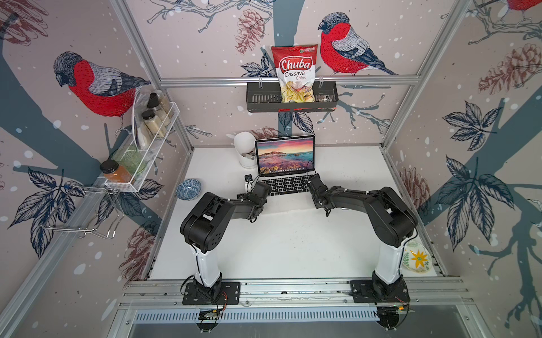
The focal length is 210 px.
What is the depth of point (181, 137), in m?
1.193
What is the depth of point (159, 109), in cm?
83.3
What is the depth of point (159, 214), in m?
0.981
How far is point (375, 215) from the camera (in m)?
0.520
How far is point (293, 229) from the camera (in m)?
0.919
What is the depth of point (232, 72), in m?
0.952
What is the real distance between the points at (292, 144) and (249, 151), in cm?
23.8
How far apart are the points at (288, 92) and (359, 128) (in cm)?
56.1
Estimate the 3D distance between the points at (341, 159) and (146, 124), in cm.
96.8
